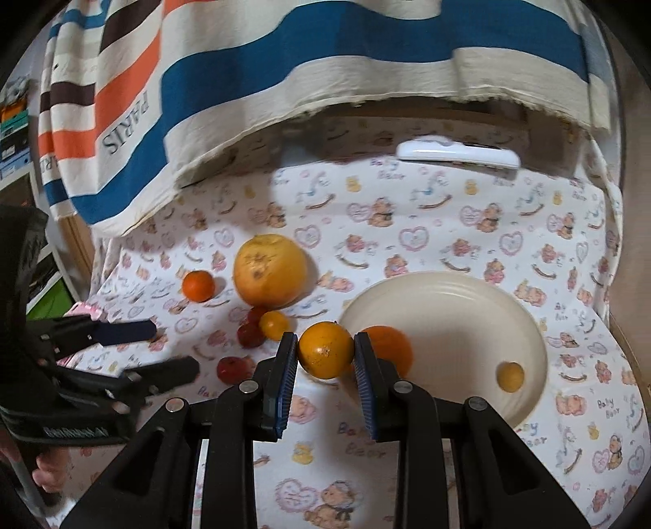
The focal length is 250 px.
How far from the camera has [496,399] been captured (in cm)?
14.5

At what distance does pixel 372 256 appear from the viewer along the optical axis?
1.013ft

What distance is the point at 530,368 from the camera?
5.79 inches

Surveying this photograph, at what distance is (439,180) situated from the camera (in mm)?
235

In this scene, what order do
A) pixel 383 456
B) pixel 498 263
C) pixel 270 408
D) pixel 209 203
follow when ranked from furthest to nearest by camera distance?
1. pixel 209 203
2. pixel 498 263
3. pixel 383 456
4. pixel 270 408

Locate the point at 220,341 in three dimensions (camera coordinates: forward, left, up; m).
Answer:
(0.250, 0.115, -0.073)

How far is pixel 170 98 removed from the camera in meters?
0.157

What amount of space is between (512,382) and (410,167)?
228 millimetres

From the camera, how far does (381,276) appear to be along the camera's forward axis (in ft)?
1.012

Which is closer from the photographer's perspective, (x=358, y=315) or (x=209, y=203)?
(x=358, y=315)

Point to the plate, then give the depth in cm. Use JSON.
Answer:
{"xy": [447, 293], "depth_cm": 24.8}

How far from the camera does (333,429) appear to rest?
0.159 m

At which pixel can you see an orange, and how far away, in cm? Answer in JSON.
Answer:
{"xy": [325, 348], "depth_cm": 11.0}

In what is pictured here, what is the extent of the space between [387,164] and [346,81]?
0.341ft

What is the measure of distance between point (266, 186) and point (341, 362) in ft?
0.806

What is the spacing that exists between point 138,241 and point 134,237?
0.59 inches

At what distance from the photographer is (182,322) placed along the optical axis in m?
0.285

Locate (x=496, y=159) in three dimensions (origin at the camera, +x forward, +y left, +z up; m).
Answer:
(0.193, -0.176, 0.118)

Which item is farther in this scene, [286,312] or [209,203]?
[209,203]
